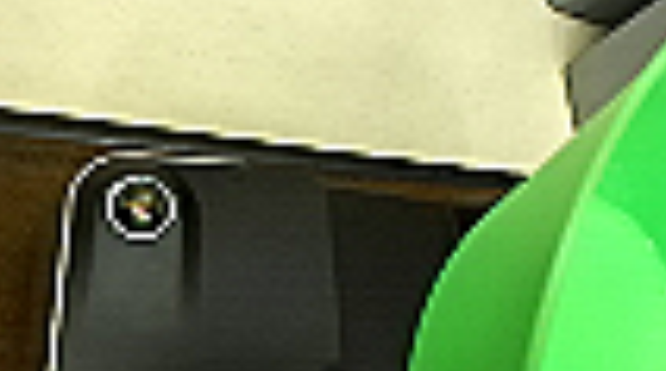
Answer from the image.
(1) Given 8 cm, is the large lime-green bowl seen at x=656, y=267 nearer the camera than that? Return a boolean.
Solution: false
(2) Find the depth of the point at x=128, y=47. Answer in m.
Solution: Somewhere near 0.841 m.
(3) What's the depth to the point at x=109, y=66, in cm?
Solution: Approximately 81.5 cm.
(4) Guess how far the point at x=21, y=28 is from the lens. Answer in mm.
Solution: Maybe 771 mm.
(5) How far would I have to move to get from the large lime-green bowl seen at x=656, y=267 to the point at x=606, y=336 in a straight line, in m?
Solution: Around 0.031 m.
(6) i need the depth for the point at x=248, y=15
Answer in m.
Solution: About 0.849 m from the camera.
